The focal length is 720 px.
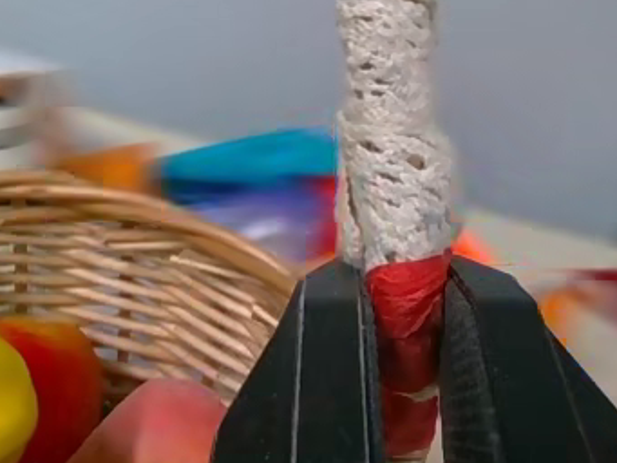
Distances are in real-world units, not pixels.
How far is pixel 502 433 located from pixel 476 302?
0.021 meters

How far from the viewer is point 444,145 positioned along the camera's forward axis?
0.288ft

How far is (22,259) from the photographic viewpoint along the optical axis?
250 mm

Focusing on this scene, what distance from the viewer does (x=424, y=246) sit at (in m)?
0.087

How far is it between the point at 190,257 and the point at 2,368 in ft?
0.355

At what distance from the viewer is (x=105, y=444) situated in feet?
0.634

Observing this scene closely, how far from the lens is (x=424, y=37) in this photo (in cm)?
8.9

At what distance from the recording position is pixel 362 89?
0.089m

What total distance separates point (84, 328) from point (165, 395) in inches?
2.46

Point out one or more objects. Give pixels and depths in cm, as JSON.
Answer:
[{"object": "tall arched handle", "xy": [382, 87], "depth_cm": 8.8}]

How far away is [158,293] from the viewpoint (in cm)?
25.1

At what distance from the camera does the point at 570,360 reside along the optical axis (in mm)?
71

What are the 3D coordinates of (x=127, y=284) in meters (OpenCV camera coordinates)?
(-0.063, 0.019, 0.251)

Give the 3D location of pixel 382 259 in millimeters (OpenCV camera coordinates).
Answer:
(9, 3, 87)
